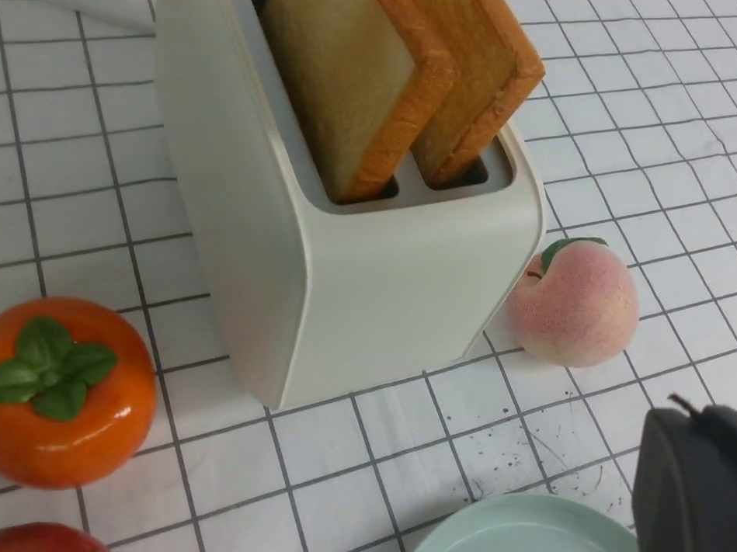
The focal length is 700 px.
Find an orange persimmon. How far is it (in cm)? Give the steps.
Pixel: (55, 391)
Edge pixels: (55, 297), (55, 487)
Size in the image = 487 - 297 = 190 px
Real size ≈ 8.8 cm
Distance from the camera = focal length × real size / size in the image = 700 × 8.8 / 190 = 32.4 cm
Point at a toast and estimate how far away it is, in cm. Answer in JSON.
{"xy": [359, 48], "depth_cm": 27.1}
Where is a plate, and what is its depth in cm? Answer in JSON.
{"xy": [517, 522], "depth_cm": 39.4}
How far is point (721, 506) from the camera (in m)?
0.088
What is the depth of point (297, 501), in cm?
37.3
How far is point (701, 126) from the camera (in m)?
0.631
